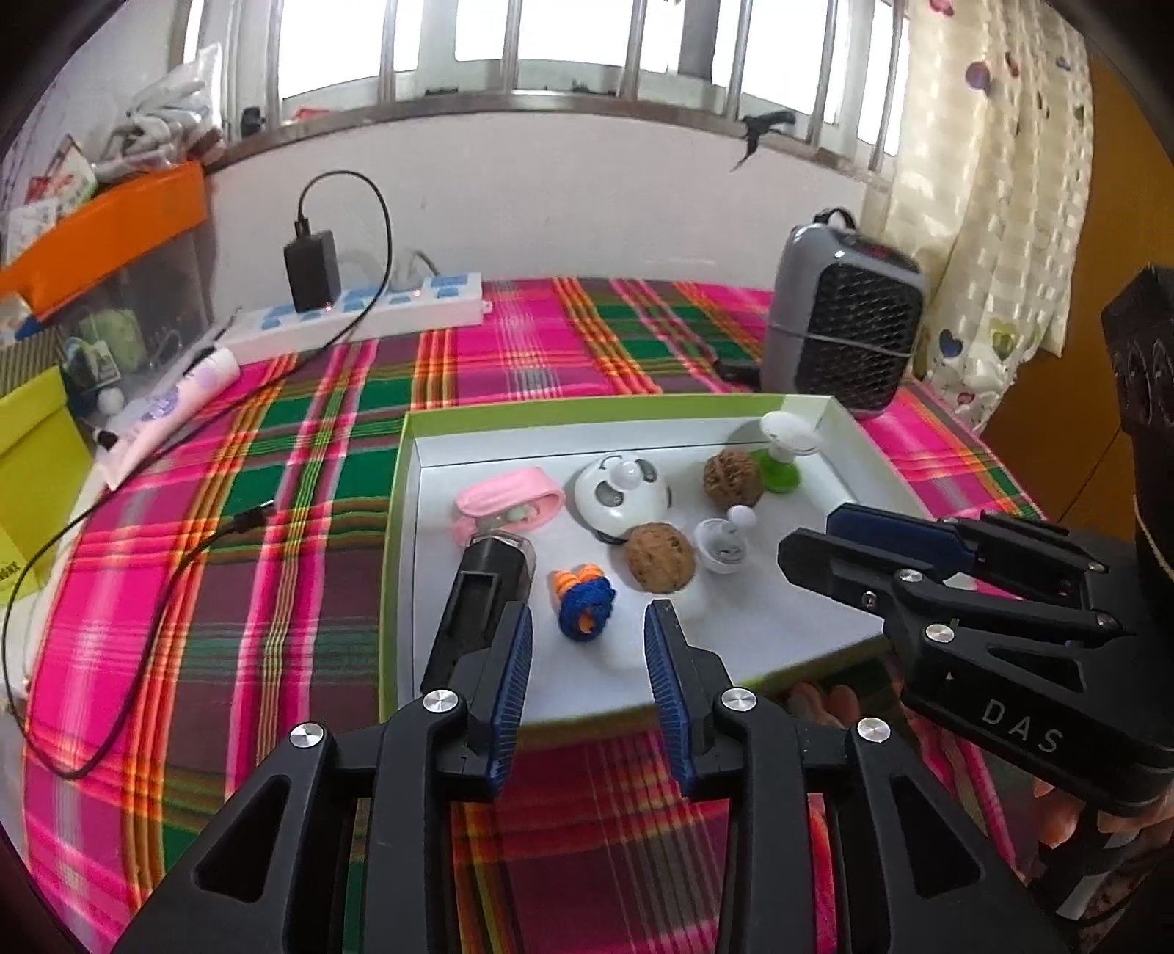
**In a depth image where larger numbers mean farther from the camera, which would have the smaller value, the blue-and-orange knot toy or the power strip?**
the blue-and-orange knot toy

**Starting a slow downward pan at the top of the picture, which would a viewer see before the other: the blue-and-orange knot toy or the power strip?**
the power strip

